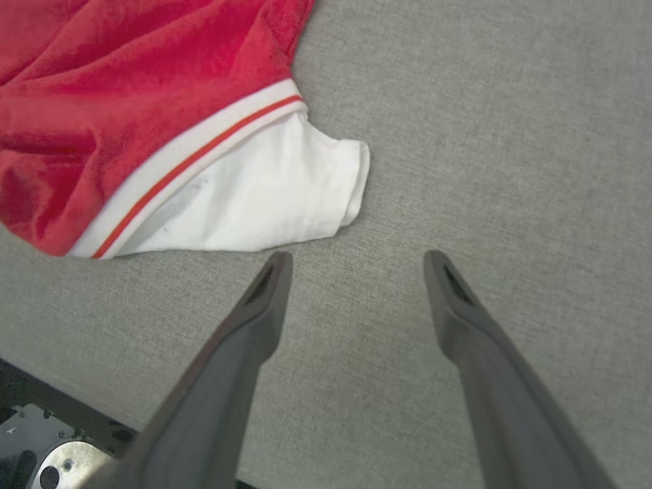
Q: Distance of the spot at 624,176 from camera < 4 inches? Reply YES or NO.
A: NO
Q: Depth estimate for the spot at 579,58, please. I need it in inches.
A: roughly 6.9 inches
Q: Checking: how far is the spot at 624,176 from the spot at 240,104? I need it in inches.
A: roughly 8.0 inches
Q: Please report the distance between the lens and the spot at 608,207. I need it in inches.
A: roughly 6.3 inches
Q: What's the distance to the spot at 240,104 from the camera position? I need it in inches.
A: roughly 6.4 inches
